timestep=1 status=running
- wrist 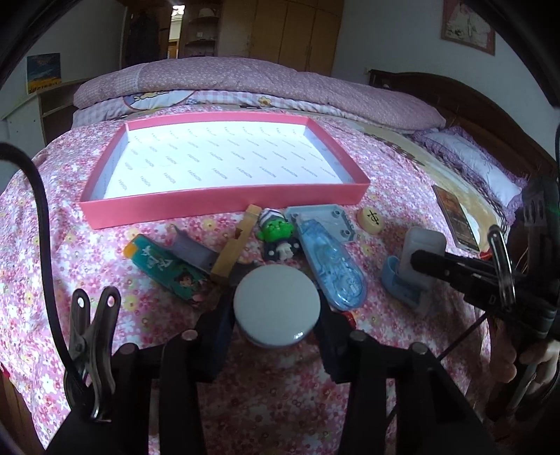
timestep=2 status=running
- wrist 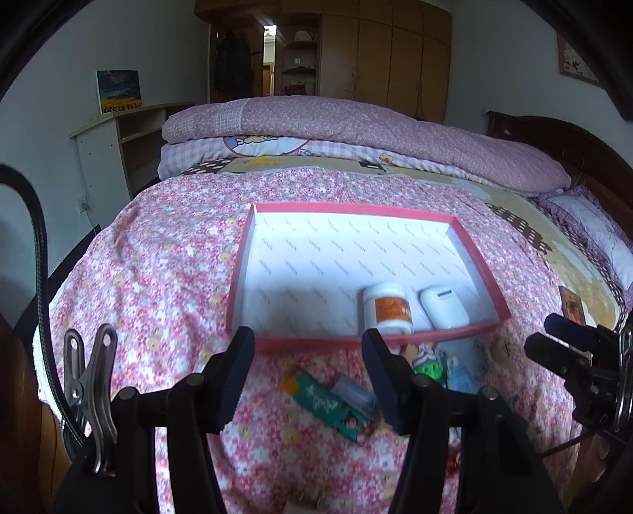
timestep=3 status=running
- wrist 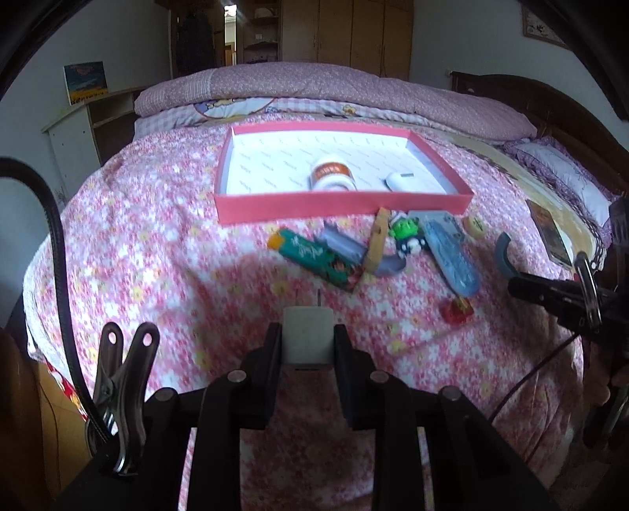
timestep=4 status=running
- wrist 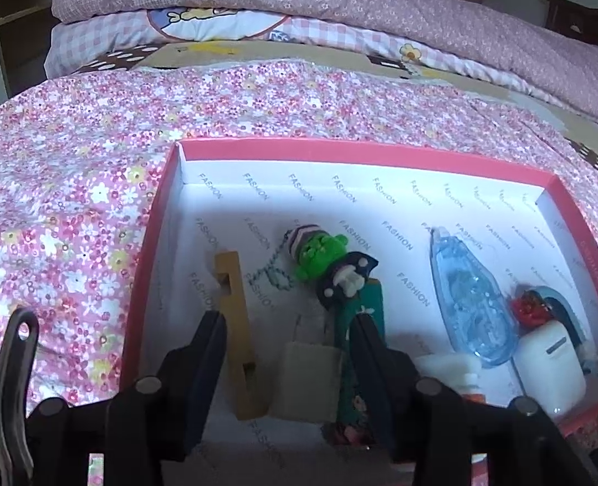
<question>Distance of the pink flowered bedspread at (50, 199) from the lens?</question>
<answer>16.4 cm</answer>
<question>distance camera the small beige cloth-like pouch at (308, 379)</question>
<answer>11.5 cm</answer>
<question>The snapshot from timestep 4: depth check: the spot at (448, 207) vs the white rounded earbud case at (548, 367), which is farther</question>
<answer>The spot at (448, 207)</answer>
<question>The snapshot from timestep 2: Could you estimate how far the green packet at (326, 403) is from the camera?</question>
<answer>15.8 cm</answer>
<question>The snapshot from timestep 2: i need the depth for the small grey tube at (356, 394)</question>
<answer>16.3 cm</answer>
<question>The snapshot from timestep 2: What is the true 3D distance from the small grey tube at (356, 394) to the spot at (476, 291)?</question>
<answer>20.3 cm</answer>
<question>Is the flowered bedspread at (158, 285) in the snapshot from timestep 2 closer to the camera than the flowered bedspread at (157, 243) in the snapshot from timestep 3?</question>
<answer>No</answer>
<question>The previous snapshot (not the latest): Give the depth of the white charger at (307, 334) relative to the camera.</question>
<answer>10.7 cm</answer>
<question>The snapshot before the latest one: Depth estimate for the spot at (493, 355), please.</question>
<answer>14.1 cm</answer>
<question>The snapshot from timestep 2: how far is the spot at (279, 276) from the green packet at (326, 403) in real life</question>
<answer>13.2 cm</answer>
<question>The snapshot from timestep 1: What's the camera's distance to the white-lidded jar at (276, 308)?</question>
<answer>9.0 cm</answer>
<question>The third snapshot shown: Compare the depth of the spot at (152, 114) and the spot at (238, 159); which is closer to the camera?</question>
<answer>The spot at (238, 159)</answer>
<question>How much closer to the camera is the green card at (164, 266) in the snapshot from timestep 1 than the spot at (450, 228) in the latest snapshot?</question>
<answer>6.7 cm</answer>
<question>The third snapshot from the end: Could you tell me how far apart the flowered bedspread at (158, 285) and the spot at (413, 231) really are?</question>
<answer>32.4 cm</answer>
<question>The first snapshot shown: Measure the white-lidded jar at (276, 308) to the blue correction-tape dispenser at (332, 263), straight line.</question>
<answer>7.7 cm</answer>
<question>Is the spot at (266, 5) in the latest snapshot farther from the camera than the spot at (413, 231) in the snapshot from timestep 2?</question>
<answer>Yes</answer>
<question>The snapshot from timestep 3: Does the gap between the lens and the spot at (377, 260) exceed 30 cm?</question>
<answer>No</answer>
